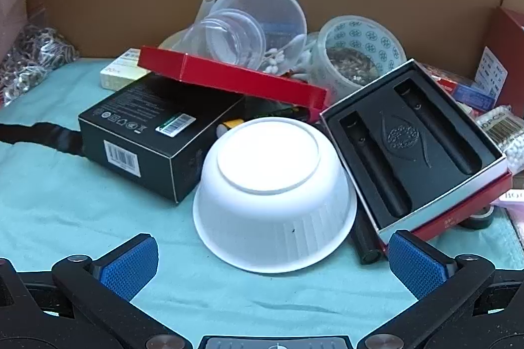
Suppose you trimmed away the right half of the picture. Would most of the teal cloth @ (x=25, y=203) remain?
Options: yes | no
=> yes
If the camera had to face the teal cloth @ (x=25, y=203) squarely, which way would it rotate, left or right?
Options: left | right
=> left
